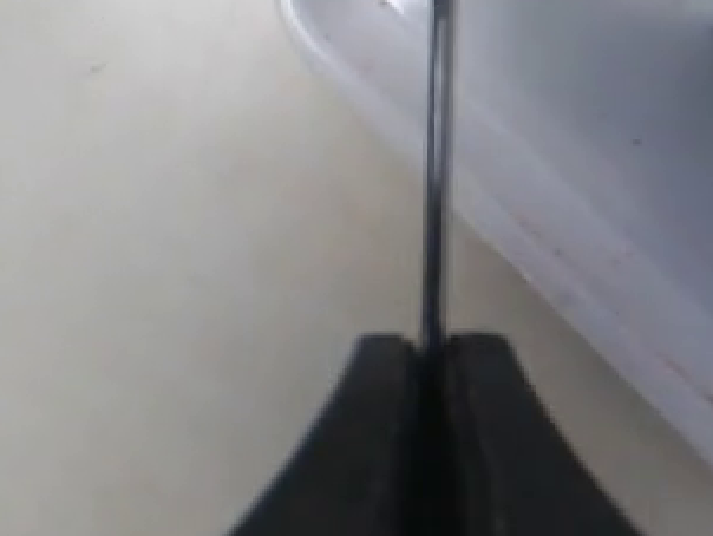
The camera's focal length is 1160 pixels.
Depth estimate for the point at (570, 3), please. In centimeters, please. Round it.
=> 22
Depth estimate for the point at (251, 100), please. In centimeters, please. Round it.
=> 27
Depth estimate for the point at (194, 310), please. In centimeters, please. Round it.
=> 28
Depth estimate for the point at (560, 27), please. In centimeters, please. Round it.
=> 22
